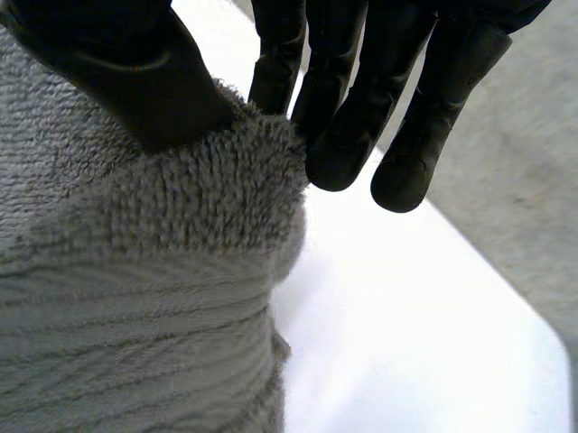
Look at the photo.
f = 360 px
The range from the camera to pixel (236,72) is 58cm.
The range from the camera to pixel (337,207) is 48cm.
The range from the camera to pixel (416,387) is 35cm.
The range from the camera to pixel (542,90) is 50cm.
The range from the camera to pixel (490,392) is 41cm.
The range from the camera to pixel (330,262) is 40cm.
